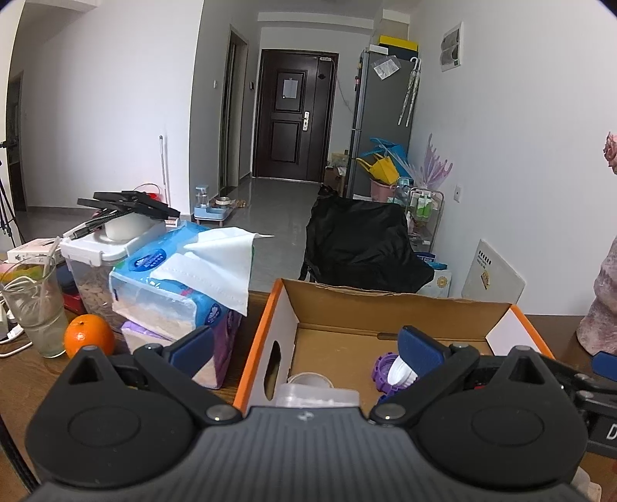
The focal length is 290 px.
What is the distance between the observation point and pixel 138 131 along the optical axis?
212.8 centimetres

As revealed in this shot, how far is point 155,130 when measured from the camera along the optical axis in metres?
2.13

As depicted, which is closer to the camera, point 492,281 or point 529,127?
point 529,127

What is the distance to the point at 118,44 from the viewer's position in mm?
1707

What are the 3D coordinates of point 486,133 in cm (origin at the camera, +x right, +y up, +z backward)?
(94.3, 64.9, -120.1)

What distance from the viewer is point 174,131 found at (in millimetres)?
2152

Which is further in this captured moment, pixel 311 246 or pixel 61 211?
pixel 61 211

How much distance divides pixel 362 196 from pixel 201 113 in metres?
1.76

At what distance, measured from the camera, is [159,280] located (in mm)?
218

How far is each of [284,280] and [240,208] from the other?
2.90m

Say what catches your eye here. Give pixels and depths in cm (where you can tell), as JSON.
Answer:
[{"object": "tissue pack", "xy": [180, 278], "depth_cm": 22.7}, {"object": "lidded food container", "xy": [100, 262], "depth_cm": 24.0}, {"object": "purple cap", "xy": [381, 367], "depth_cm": 28.4}, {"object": "translucent plastic container", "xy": [316, 396], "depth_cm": 20.0}, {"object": "black-covered chair", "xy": [362, 244], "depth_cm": 137.3}, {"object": "glass", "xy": [35, 304]}]

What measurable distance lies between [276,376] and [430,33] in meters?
2.85

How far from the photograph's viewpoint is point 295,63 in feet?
12.05

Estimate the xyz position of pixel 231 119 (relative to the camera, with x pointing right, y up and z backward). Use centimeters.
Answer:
(-99.9, 181.8, -340.2)

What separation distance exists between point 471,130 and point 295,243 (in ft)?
5.33

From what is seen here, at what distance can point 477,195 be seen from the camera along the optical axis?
1.32 metres

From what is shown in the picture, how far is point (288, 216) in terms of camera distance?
2991mm
